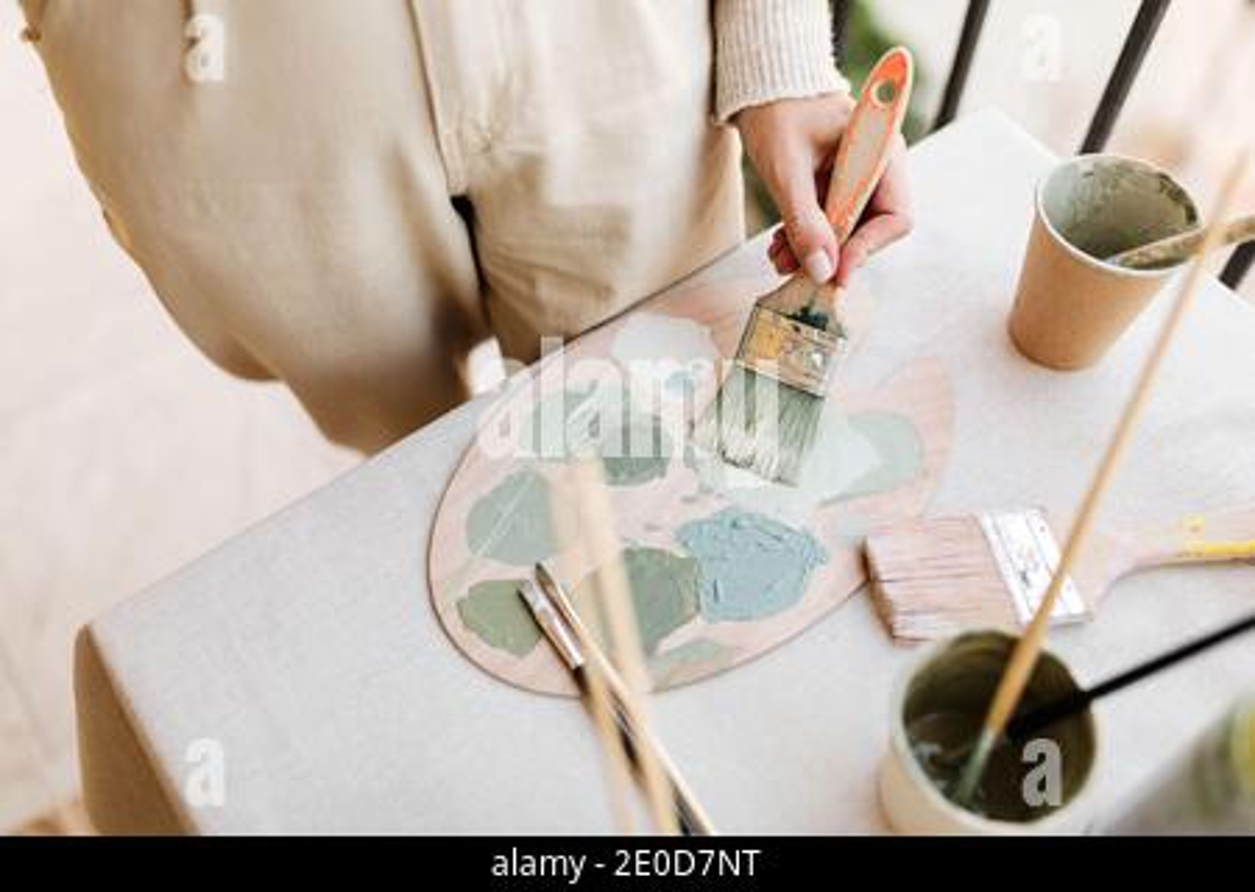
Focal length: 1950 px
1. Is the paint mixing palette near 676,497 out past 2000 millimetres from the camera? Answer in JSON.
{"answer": false}
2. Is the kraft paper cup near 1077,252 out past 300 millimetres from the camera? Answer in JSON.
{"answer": true}
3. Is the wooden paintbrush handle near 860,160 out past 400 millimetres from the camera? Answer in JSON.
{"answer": true}
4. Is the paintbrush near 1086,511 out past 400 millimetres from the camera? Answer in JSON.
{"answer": true}
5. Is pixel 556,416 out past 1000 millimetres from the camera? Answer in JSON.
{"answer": false}
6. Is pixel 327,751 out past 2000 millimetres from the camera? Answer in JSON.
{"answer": false}
